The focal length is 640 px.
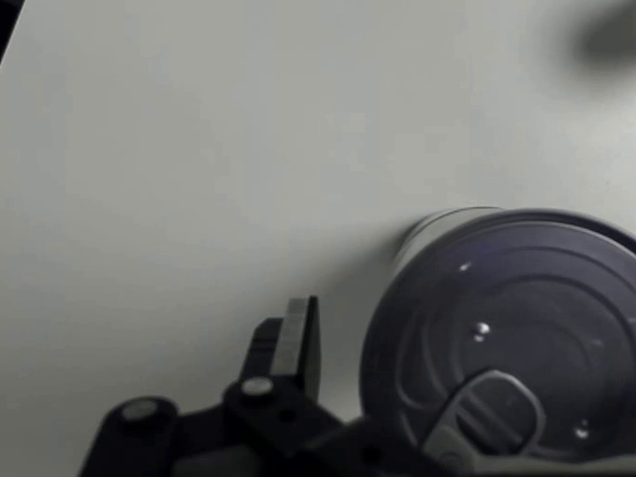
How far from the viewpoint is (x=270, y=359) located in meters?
0.130

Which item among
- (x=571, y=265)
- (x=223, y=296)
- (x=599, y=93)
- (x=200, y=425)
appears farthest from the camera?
(x=223, y=296)

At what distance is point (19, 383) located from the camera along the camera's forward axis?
0.378 m

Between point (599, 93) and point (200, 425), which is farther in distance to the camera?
point (599, 93)

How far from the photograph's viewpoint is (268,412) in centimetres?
10.8

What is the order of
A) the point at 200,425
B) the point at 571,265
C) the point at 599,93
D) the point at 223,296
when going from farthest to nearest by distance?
the point at 223,296
the point at 599,93
the point at 571,265
the point at 200,425

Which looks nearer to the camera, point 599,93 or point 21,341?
point 599,93

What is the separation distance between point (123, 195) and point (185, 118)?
55 mm

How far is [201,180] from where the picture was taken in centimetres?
35.6

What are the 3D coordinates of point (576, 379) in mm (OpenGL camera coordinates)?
(58, -32, -139)

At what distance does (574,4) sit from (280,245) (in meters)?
0.199

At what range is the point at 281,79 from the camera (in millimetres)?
346

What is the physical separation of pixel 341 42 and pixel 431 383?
0.787 feet

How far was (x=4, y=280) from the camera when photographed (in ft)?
1.236

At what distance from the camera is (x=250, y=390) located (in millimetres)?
113

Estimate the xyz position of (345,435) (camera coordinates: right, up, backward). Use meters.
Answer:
(0.004, -0.029, -0.094)

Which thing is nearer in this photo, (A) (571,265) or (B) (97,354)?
(A) (571,265)

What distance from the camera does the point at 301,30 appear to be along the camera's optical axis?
0.344 meters

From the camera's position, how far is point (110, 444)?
101 millimetres

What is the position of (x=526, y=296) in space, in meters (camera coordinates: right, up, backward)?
(0.047, -0.013, -0.141)

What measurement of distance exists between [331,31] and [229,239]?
12.5 cm

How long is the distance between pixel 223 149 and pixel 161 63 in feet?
0.188

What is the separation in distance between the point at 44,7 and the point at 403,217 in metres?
0.227
